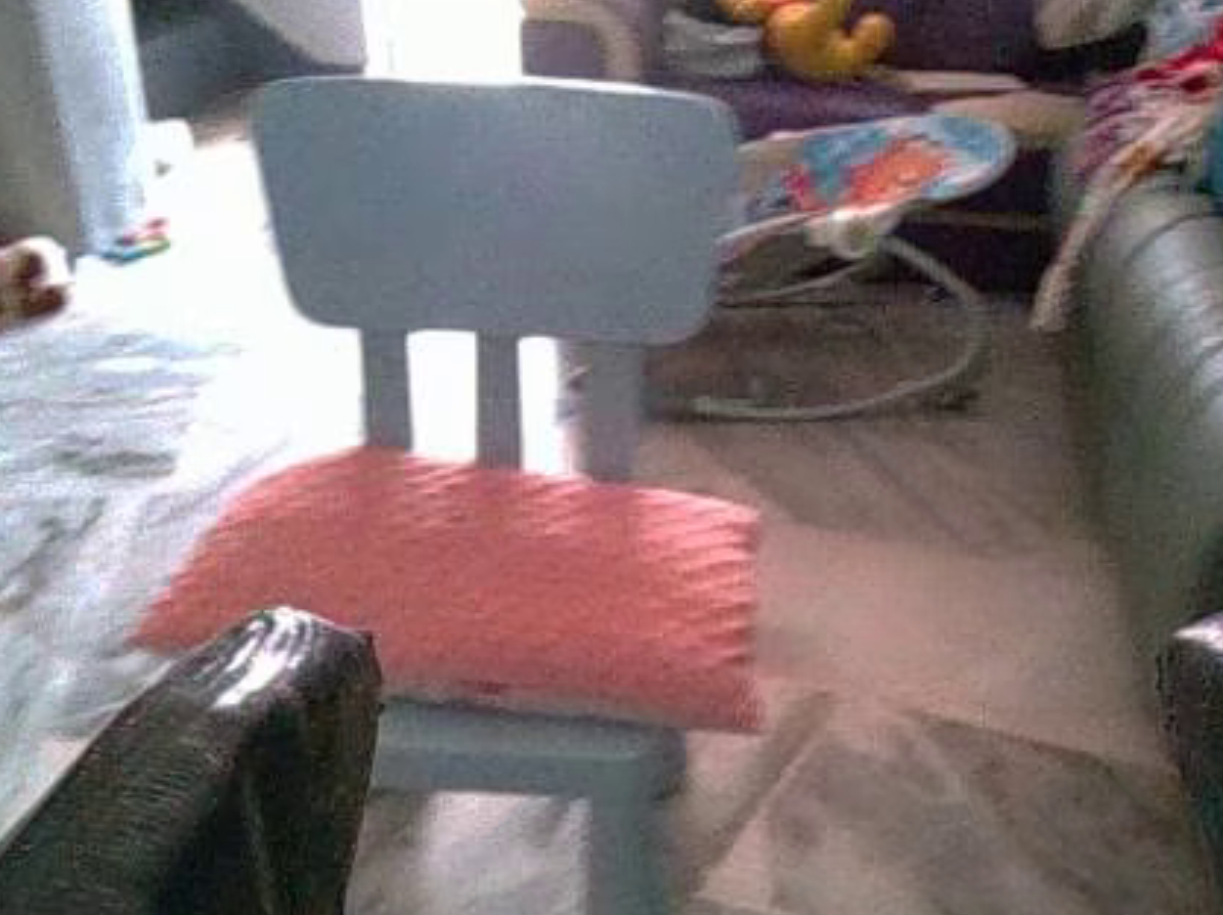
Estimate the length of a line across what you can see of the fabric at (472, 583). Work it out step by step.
Actual size ≈ 39.3 cm
Edges: (197, 543), (751, 625)
Size in pixels = sqrt((751 - 197)^2 + (625 - 543)^2) = 560 px
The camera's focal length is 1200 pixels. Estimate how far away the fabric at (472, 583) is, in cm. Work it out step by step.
Distance = focal length * actual size / size in pixels = 1200 * 39.3 / 560 = 84.2 cm
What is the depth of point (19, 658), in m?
1.24
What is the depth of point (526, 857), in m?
1.05
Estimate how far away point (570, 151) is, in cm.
85.4
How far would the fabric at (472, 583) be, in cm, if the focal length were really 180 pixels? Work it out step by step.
Distance = focal length * actual size / size in pixels = 180 * 39.3 / 560 = 12.6 cm
